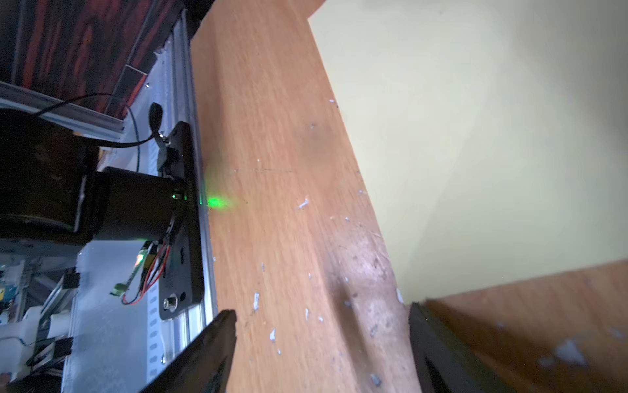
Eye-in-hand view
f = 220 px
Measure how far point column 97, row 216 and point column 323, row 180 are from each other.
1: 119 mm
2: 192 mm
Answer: 2
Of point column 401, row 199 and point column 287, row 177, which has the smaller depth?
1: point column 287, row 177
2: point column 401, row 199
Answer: 2
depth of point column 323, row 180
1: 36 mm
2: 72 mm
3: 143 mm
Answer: 3
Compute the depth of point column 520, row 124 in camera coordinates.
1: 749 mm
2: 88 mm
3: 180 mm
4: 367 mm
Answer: 2
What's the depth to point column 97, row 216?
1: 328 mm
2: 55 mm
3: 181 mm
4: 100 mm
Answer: 3
